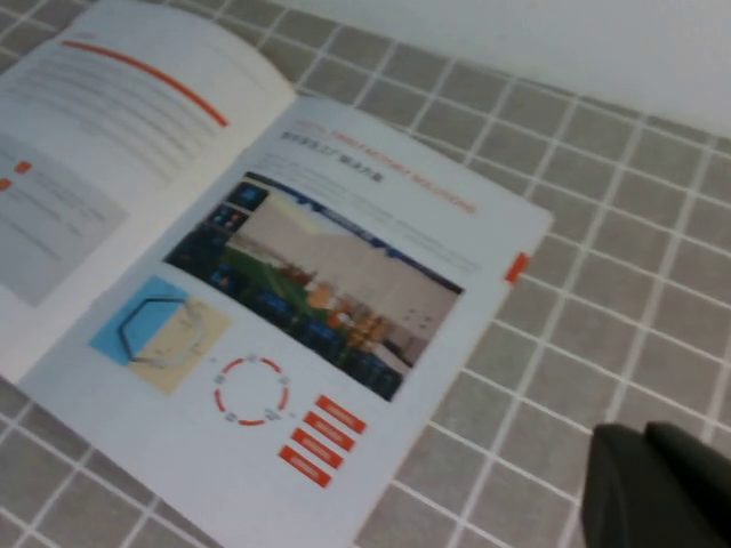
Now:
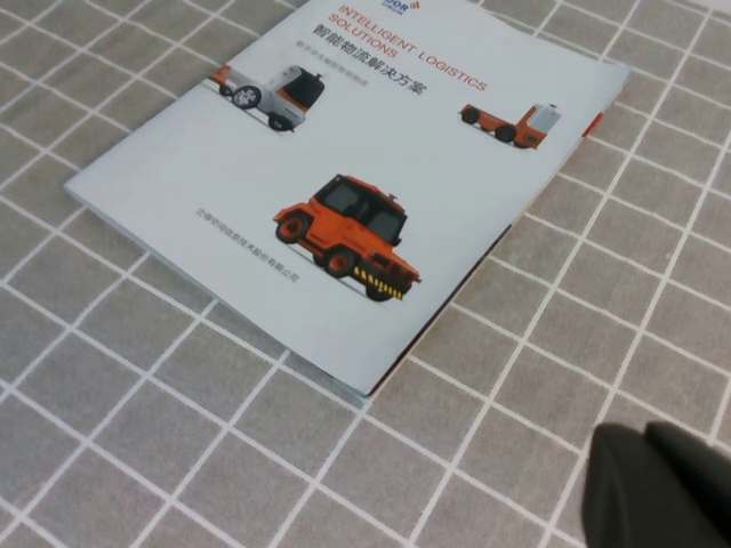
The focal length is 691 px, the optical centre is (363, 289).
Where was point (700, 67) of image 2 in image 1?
[634, 184]
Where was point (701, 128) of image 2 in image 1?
[633, 257]
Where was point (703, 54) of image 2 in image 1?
[637, 168]
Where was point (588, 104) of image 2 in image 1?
[519, 238]
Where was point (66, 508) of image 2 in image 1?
out of view
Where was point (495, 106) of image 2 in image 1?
[426, 248]
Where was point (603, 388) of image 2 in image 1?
out of view
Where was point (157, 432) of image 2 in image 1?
out of view
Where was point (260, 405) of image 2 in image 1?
out of view
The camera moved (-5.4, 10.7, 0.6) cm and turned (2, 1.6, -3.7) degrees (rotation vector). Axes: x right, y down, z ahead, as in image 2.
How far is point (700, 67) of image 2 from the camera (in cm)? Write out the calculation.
Match in image 1: (634, 184)
Lens distortion: small
Corrected for the turn = (634, 184) rotated by (-2, -1.6, 3.7) degrees = (616, 226)
Shift in y = 226 - 67 = 159 px
Pixels from centre = 226 - 289 = -63 px
Depth = (focal length × move down - pixels from centre × move ahead) / shift = (691 × 10.7 - (-63) × 0.6) / 159 = (7393.7 - (-37.8)) / 159 = 7431.5 / 159 = 46.7 cm
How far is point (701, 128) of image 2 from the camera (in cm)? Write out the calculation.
Match in image 1: (633, 257)
Lens distortion: small
Corrected for the turn = (633, 257) rotated by (-2, -1.6, 3.7) degrees = (612, 298)
Shift in y = 298 - 128 = 170 px
Pixels from centre = 298 - 289 = 9 px
Depth = (focal length × move down - pixels from centre × move ahead) / shift = (691 × 10.7 - 9 × 0.6) / 170 = (7393.7 - 5.4) / 170 = 7388.3 / 170 = 43.5 cm
